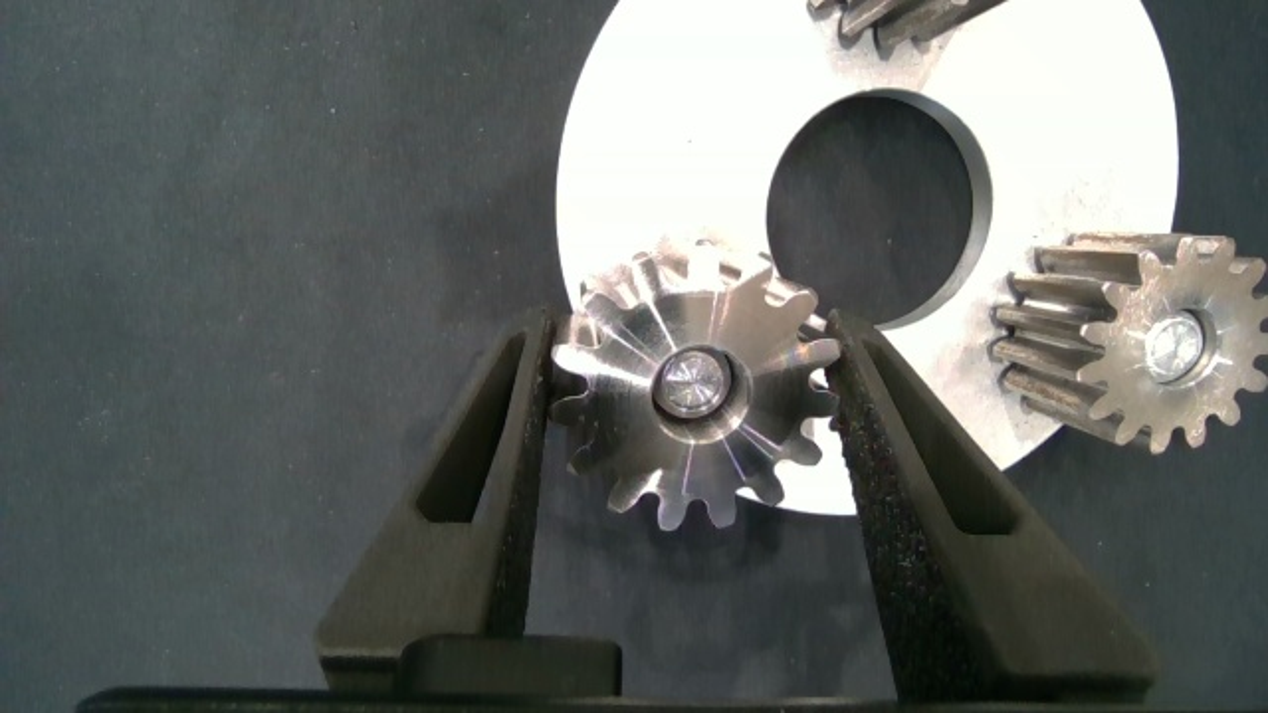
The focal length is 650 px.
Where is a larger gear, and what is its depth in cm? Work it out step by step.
Pixel: (690, 387)
Edge pixels: (691, 502), (700, 243)
Size in the image = √((700 − 691)² + (502 − 243)²) = 259 px
True size ≈ 4.4 cm
Distance from the camera = focal length × true size ÷ size in the image = 650 × 4.4 ÷ 259 = 11.0 cm
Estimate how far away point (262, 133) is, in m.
0.119
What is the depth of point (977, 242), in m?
0.138
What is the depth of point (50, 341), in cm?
12.3
